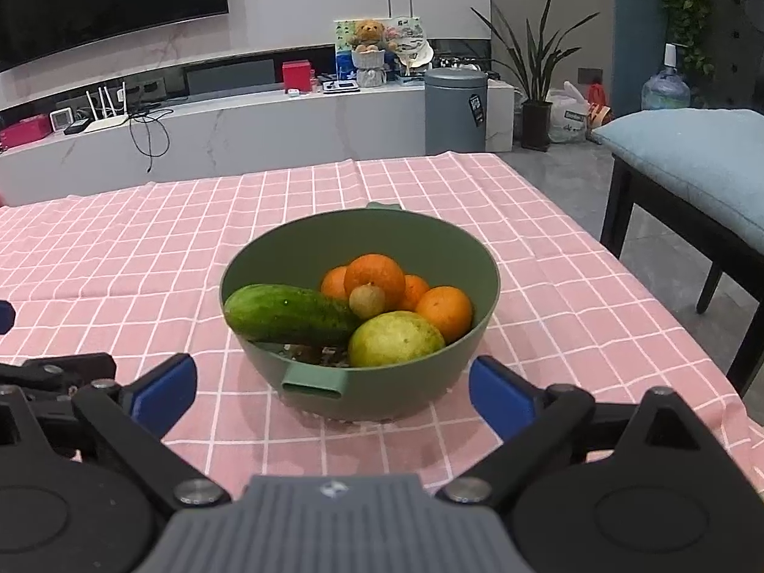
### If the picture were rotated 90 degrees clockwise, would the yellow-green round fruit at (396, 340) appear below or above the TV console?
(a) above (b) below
(b) below

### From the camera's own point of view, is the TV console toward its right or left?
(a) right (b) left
(b) left

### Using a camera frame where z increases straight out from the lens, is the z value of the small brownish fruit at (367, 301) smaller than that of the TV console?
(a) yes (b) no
(a) yes

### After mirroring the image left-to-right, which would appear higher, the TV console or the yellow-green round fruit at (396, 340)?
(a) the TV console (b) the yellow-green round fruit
(a) the TV console

